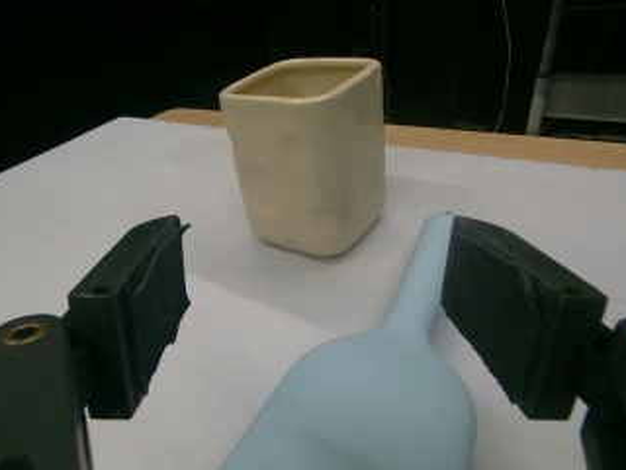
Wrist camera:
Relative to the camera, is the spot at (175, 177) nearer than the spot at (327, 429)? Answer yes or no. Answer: No.
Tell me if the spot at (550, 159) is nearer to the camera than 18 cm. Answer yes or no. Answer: No.
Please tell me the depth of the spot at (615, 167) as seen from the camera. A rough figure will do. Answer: Roughly 36 cm.
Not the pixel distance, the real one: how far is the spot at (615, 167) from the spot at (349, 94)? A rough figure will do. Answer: Roughly 26 cm.
